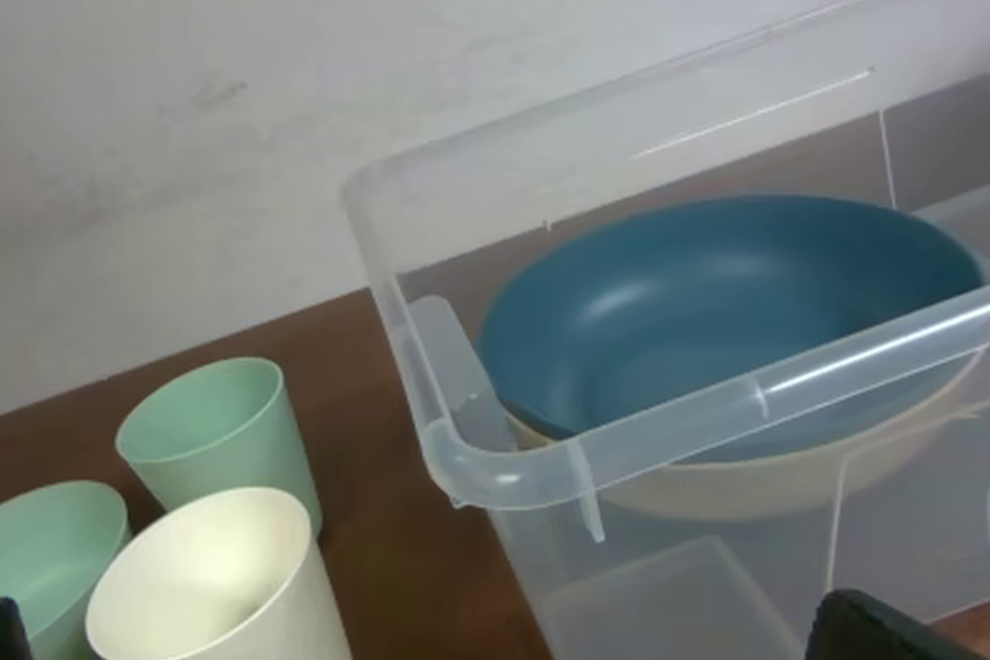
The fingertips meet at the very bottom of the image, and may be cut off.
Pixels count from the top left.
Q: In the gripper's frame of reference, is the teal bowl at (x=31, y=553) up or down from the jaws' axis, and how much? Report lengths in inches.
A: down by 8.0 in
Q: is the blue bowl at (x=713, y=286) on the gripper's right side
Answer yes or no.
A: yes
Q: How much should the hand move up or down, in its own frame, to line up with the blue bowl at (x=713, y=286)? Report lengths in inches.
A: down by 3.2 in
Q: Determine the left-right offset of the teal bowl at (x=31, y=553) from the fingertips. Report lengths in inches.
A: left by 8.1 in
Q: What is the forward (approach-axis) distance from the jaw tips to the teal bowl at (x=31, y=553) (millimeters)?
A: 255 mm
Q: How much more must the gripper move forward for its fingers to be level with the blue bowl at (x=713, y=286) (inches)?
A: 12.7 in
